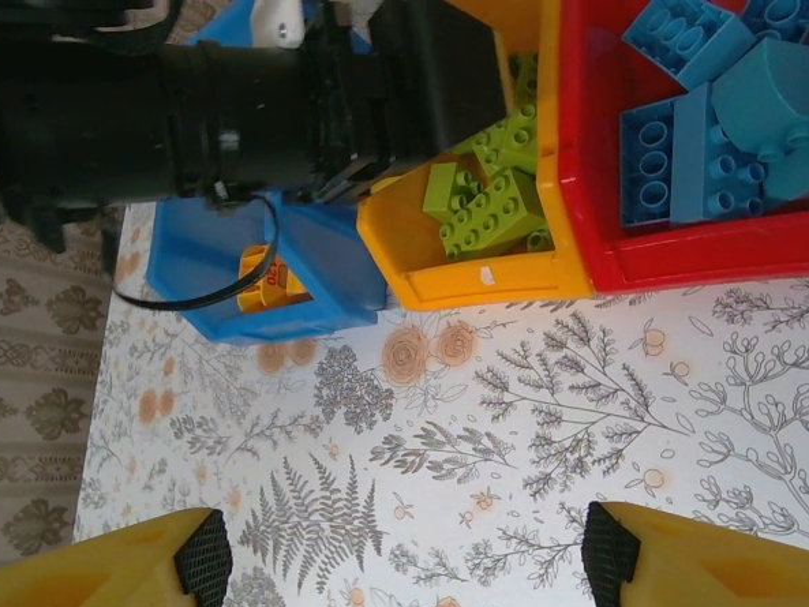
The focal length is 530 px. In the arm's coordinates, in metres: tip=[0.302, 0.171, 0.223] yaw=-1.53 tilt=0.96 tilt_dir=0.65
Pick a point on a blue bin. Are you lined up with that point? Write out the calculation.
Blue bin: pixel (205, 233)
Going straight down, the gripper lands at: (687, 500)
Offset right in the image ≈ -0.294 m
Offset up in the image ≈ 0.202 m
Image right, in the arm's axes = (cos(yaw), sin(yaw)) = (cos(-1.53), sin(-1.53)) = (0.041, -0.999)
Image up, in the arm's axes = (-sin(yaw), cos(yaw)) = (0.999, 0.041)
Move = offset right * image right + offset up * image up = -0.294 * (0.041, -0.999) + 0.202 * (0.999, 0.041) = (0.190, 0.302) m
Goal = tip + move = (0.302, 0.171) + (0.190, 0.302) = (0.492, 0.473) m
Length of the move = sqrt(0.190^2 + 0.302^2) = 0.357 m
Lined up (within 0.02 m)? 0.357 >= 0.02, so no
